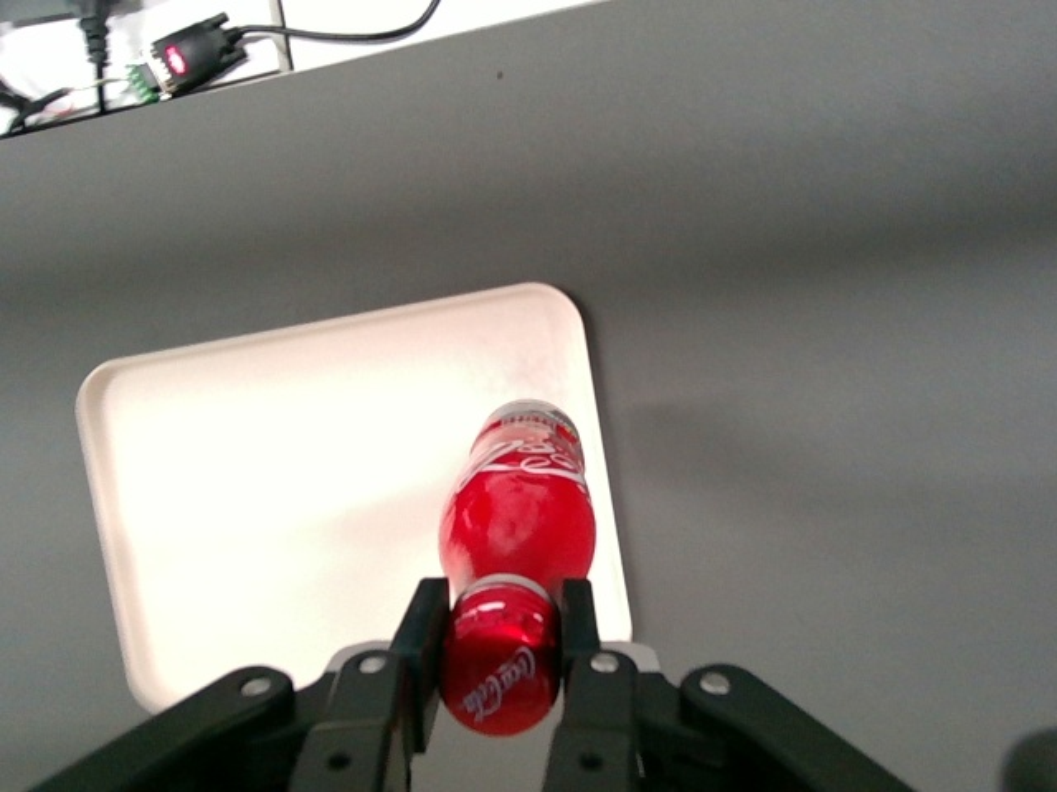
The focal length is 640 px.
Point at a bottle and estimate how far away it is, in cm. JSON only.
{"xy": [519, 518], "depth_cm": 19.0}
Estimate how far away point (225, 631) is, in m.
0.466
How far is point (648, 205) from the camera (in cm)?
41.6
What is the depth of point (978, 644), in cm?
41.2
